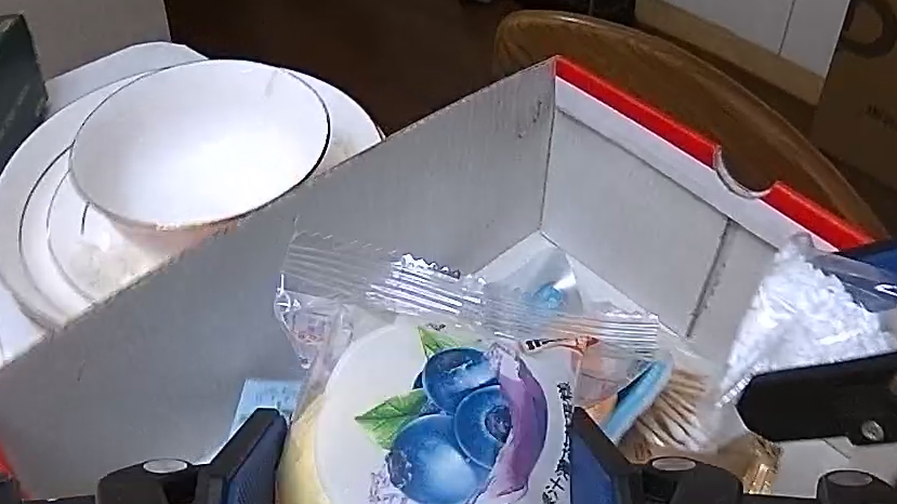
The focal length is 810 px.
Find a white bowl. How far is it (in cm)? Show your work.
Location: (196, 144)
Edge pixels: (70, 174), (327, 114)
Apparent span = √((327 − 70)² + (174 − 114)²) = 264 px
Real span ≈ 11.6 cm
Depth = focal length × real span ÷ apparent span = 810 × 11.6 ÷ 264 = 35.6 cm
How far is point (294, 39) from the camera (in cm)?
199.8
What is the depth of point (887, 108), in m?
1.46
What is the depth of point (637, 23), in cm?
204.8
